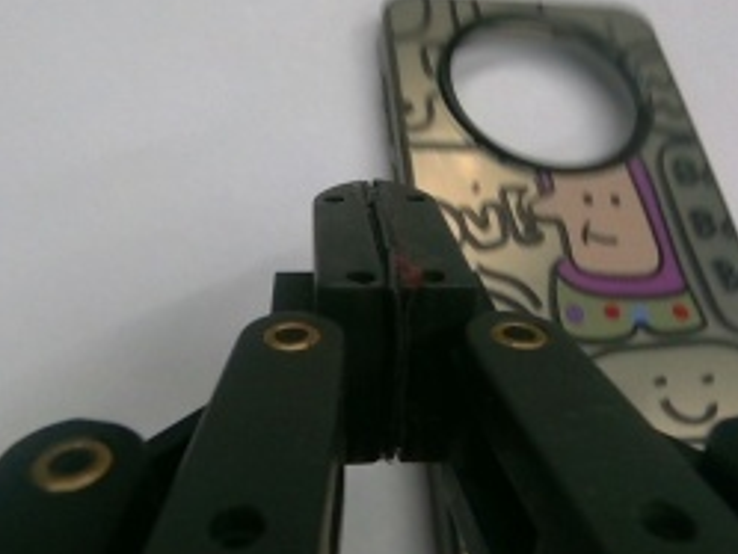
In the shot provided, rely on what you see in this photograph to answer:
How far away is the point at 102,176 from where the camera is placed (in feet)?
0.639

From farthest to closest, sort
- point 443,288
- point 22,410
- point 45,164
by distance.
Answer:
point 45,164, point 22,410, point 443,288

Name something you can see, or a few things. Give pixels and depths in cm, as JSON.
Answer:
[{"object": "case", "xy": [612, 265], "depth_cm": 21.3}]

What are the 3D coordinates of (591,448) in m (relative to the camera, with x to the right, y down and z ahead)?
(0.021, 0.017, 0.063)

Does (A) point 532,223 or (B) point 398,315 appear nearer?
(B) point 398,315

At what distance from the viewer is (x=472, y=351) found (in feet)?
0.265

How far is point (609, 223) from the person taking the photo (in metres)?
0.221

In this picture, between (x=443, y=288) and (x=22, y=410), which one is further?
(x=22, y=410)

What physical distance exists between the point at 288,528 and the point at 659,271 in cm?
19.2

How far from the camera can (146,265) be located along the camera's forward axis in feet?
0.596

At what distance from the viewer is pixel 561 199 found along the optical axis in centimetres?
22.2

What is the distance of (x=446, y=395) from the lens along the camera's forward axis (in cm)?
9.2

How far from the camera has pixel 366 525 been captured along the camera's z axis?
164 mm

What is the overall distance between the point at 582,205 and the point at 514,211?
0.083 ft

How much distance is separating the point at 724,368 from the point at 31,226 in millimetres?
206

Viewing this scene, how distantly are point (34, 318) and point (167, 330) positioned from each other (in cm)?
3.3

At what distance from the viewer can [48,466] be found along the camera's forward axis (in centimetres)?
6.0

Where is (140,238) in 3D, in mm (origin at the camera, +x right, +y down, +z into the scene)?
(-68, -11, 187)
